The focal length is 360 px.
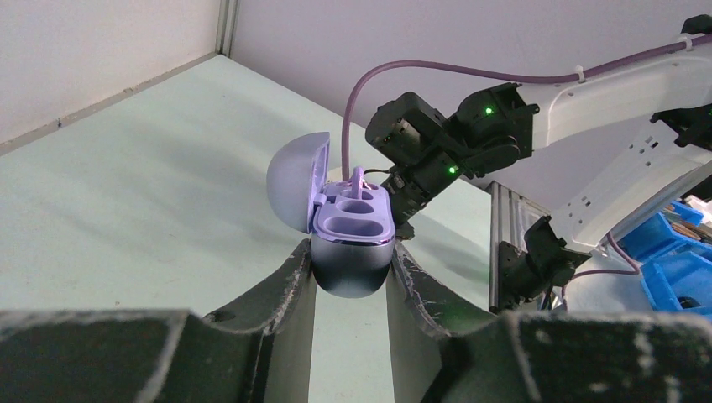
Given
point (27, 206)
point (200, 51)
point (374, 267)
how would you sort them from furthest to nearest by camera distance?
1. point (200, 51)
2. point (27, 206)
3. point (374, 267)

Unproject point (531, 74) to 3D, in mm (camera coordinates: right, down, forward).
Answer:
(347, -256, 720)

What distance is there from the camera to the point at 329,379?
0.179ft

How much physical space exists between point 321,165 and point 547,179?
0.832 metres

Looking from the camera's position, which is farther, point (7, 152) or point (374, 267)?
point (7, 152)

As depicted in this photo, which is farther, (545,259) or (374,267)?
(545,259)

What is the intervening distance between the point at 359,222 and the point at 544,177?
2.751 ft

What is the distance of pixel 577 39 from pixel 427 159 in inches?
19.27

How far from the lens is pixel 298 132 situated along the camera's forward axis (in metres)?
0.726

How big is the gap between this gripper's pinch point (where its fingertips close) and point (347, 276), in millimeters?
45

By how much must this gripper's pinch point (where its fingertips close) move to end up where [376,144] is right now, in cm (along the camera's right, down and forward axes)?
(2.1, -8.0, 23.6)

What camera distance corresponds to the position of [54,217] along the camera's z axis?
1.405 feet

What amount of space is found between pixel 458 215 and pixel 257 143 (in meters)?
0.416

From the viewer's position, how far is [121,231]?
0.446 metres

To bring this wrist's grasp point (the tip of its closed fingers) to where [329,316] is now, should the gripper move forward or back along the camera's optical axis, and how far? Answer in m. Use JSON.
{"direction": "back", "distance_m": 0.073}

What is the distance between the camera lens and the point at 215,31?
2.673ft

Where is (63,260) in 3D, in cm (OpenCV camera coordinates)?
(-32.8, 6.5, 39.8)

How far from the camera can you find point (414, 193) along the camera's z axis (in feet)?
1.405

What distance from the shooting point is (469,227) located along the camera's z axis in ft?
2.370

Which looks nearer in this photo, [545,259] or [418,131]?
[418,131]

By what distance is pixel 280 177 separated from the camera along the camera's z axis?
0.137 metres

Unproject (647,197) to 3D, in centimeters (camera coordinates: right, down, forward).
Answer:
(36.8, -0.5, 45.6)

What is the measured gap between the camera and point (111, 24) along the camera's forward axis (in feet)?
1.802

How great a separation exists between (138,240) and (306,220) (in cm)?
40.5

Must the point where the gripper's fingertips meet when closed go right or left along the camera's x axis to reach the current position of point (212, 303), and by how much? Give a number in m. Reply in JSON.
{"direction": "left", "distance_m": 0.171}

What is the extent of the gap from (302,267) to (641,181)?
49.7 cm

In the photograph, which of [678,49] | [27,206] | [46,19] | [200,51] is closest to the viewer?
[678,49]
